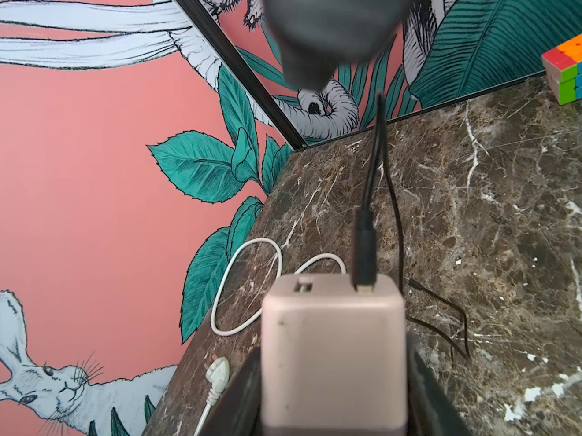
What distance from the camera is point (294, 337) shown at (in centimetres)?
8.0

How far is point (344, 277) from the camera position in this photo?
0.313 ft

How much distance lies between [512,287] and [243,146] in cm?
65.5

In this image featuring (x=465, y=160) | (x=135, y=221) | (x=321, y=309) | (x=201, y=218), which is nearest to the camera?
(x=321, y=309)

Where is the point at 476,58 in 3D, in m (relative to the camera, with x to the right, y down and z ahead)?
(0.353, -0.285, 0.501)

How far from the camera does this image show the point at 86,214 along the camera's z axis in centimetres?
56.0

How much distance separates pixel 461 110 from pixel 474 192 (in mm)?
195

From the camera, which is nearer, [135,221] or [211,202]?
[135,221]

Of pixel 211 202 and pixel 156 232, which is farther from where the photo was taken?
pixel 211 202

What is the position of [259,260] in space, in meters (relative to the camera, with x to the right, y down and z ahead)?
(-0.059, 0.079, 0.628)

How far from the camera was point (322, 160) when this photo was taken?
2.324 ft

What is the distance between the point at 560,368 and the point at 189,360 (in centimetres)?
55.2

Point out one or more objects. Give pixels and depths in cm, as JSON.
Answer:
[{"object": "colour cube", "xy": [577, 67], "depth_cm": 31.9}]

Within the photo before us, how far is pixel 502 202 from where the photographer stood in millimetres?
345

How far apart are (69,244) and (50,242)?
2.4 cm

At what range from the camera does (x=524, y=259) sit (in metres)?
0.294

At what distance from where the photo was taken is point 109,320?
1.872 feet

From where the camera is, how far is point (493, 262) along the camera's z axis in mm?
315
